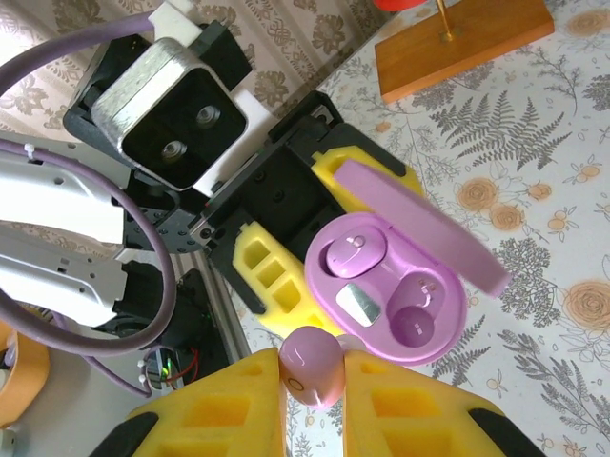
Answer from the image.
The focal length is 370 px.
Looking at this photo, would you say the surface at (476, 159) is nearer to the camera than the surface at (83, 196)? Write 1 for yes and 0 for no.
0
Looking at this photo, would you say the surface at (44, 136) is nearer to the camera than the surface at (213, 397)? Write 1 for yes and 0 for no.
0
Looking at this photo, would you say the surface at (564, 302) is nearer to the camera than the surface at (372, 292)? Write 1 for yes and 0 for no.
0
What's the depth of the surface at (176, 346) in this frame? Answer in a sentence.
The range from the camera to the surface at (176, 346) is 19.2 inches.
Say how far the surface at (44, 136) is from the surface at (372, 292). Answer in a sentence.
The distance separating the surface at (44, 136) and the surface at (372, 292) is roughly 25.9 inches.
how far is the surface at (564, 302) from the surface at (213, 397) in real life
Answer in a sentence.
Taking depth into account, the surface at (213, 397) and the surface at (564, 302) are 13.2 inches apart.
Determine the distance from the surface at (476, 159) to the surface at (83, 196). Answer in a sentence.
The actual distance between the surface at (476, 159) and the surface at (83, 196) is close to 15.1 inches.
